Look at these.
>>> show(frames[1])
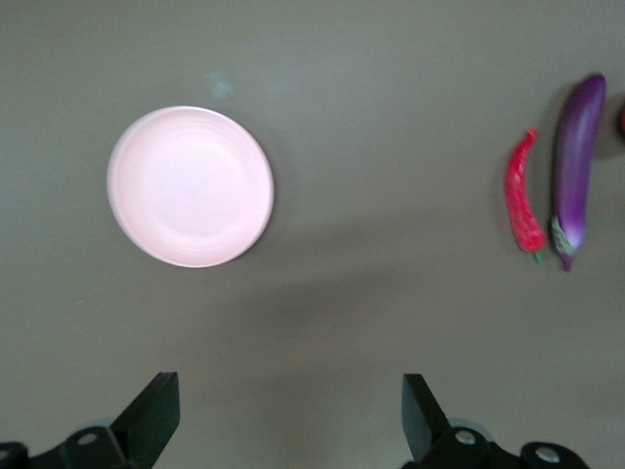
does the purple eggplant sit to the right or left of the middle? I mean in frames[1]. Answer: Right
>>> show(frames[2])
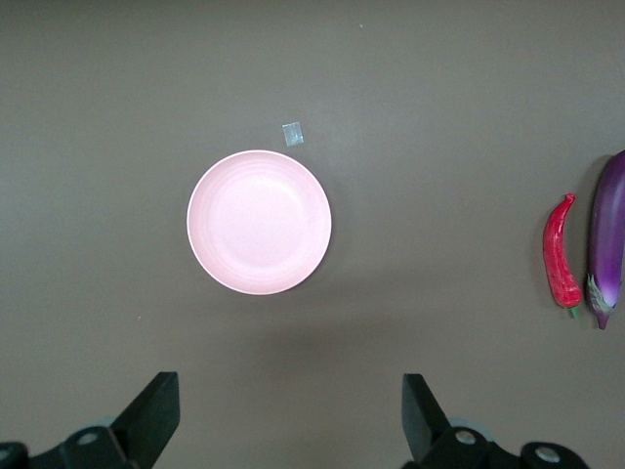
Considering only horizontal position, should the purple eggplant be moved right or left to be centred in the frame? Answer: Left
